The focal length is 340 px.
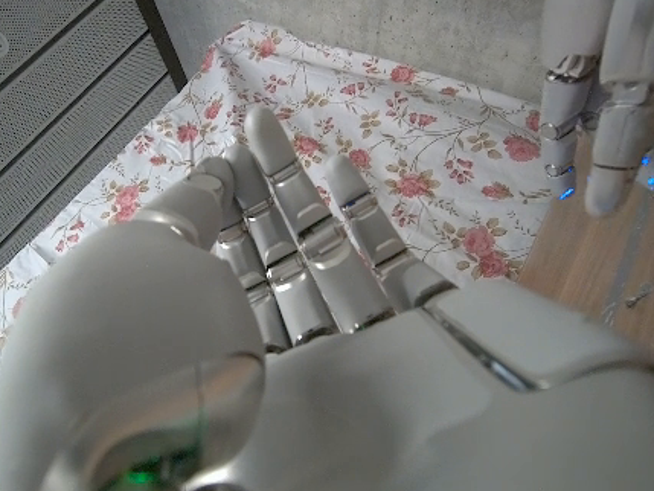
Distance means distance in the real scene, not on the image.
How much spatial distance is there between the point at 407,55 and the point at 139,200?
79.2cm

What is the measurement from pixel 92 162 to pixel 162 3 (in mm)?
696

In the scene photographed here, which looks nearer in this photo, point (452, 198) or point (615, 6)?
point (615, 6)

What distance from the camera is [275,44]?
954 mm

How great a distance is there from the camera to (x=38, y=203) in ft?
4.044

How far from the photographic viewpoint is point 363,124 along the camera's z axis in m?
0.808

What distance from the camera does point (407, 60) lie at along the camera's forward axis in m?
0.996

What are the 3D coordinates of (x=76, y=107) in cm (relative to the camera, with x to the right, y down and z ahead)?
(-101.1, -51.5, 123.9)

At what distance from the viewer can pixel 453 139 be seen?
761 mm

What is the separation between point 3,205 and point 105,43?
0.709 m

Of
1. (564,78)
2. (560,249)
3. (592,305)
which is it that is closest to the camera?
(564,78)

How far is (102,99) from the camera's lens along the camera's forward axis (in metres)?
1.322

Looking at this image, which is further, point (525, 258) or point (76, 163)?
point (76, 163)

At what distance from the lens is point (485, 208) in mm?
695

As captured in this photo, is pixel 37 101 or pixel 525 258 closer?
pixel 525 258

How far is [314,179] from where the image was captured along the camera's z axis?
733 mm

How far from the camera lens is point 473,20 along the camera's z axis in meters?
0.852

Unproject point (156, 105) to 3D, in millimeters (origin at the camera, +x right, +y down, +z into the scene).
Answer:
(-841, -631, 1565)

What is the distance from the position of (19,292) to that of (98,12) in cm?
112.3

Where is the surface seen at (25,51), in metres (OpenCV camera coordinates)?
(-1.036, -0.617, 1.027)

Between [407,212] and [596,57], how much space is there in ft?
1.552

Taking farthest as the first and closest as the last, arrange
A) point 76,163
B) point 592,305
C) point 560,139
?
point 76,163
point 592,305
point 560,139

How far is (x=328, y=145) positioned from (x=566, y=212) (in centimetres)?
44.4
